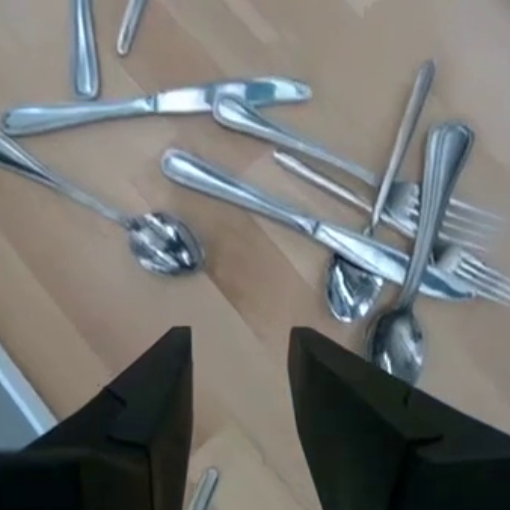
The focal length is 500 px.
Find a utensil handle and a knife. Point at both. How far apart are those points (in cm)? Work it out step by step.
Utensil handle: at (187, 171), depth ≈ 33.3 cm
Knife: at (264, 91), depth ≈ 33.1 cm
Difference in the image plane ≈ 7.4 cm
Depth difference = 33.3 - 33.1 = 0.2 cm
Straight-line distance = √(difference in the image plane² + depth difference²) = √(7.4² + 0.2²) = 7.4 cm
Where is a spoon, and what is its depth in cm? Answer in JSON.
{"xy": [163, 243], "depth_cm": 31.6}
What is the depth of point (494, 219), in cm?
31.3
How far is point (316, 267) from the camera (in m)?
0.324
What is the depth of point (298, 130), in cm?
32.9
